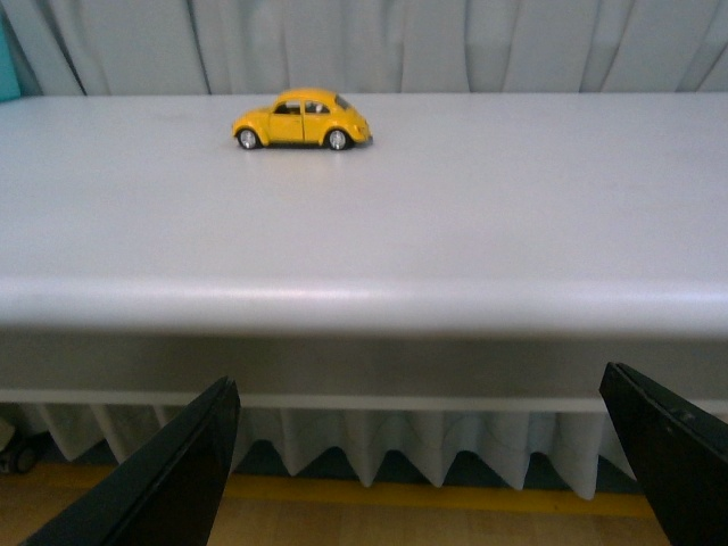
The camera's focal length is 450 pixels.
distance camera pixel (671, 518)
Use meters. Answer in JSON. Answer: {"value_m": 0.080}
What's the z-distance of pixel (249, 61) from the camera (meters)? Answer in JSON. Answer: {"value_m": 0.593}
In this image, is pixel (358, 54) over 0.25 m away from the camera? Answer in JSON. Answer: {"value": true}
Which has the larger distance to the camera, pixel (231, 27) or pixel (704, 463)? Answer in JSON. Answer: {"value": "pixel (231, 27)"}
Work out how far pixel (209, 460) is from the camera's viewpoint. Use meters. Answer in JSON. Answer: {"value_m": 0.085}
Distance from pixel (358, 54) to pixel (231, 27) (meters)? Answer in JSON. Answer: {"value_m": 0.165}
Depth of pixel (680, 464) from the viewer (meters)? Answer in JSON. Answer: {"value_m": 0.076}
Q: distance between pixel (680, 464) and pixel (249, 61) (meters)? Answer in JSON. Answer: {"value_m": 0.640}
